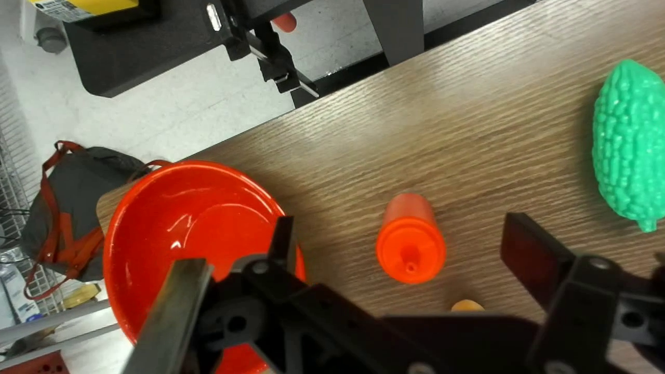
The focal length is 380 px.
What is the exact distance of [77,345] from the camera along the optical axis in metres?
1.29

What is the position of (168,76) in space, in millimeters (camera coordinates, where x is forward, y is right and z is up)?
(1130, -489, 332)

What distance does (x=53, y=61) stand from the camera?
4.025 ft

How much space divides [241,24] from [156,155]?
98.4 centimetres

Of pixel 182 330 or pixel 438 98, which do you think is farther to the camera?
pixel 438 98

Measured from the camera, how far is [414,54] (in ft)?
2.36

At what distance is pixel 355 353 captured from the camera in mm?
74

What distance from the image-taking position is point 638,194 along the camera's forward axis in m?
0.21

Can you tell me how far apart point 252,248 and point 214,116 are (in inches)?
34.31

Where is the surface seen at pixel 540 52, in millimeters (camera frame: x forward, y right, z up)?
(255, 138, 91)

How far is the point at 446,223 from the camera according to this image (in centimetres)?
27.6

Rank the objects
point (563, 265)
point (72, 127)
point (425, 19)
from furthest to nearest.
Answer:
point (72, 127)
point (425, 19)
point (563, 265)

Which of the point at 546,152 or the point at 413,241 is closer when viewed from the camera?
the point at 413,241

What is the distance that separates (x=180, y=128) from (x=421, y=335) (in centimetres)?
116.5

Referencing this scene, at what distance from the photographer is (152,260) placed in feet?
1.03

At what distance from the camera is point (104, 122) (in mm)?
1196

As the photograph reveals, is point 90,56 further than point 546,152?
Yes

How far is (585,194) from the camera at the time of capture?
253mm

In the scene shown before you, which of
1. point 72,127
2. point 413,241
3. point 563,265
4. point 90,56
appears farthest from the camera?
point 72,127

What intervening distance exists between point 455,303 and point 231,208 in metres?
0.19

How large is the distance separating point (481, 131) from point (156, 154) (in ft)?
3.60

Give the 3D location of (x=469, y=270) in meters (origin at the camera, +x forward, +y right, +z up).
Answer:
(0.274, 0.098, -0.059)

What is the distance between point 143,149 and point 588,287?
1.26 metres
